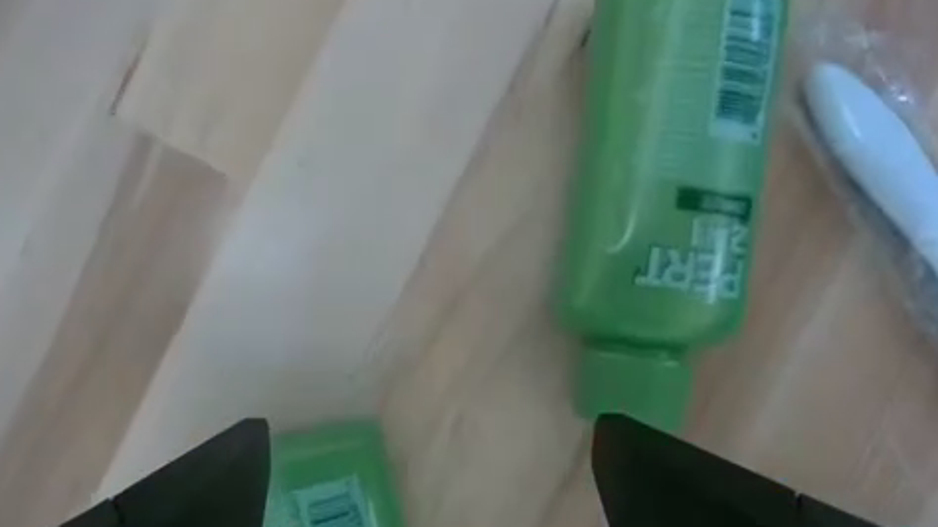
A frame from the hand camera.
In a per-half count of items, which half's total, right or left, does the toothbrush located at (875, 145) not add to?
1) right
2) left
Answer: 2
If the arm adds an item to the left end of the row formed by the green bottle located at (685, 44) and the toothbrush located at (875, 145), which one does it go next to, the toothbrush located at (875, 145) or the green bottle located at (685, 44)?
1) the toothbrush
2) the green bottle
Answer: 2
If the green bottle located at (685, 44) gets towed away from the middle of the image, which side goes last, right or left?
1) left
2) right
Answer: 1
